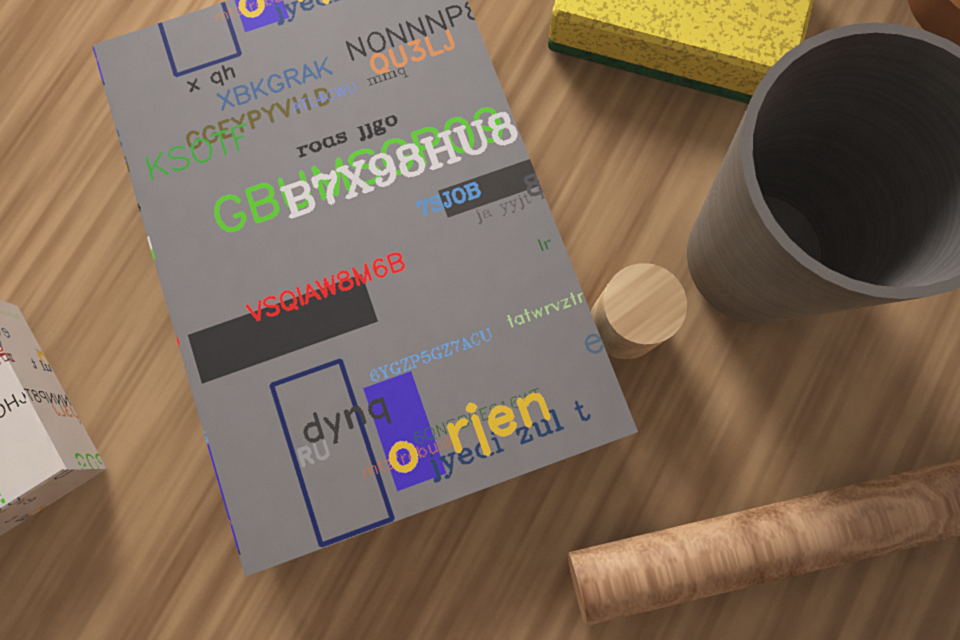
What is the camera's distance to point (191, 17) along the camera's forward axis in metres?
0.28

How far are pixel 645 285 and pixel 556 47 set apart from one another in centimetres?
11.6

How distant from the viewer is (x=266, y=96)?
27.5 centimetres

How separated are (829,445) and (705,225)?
0.10 metres

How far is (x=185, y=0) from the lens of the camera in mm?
317

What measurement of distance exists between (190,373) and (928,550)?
10.70 inches

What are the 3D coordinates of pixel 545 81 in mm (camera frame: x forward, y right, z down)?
(309, 27, -98)

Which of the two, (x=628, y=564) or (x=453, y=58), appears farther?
(x=453, y=58)

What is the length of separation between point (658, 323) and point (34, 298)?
0.24 metres

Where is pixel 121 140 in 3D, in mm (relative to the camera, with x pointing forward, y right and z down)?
(272, -130, -65)

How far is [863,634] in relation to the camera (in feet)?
0.88

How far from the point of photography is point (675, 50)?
28.5 centimetres

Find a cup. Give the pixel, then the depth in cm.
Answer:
(838, 181), 26.7 cm

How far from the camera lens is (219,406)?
25.4cm

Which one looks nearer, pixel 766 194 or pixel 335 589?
pixel 335 589

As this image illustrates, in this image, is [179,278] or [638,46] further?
[638,46]

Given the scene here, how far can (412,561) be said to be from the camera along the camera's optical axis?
0.28m

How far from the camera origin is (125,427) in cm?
28.5
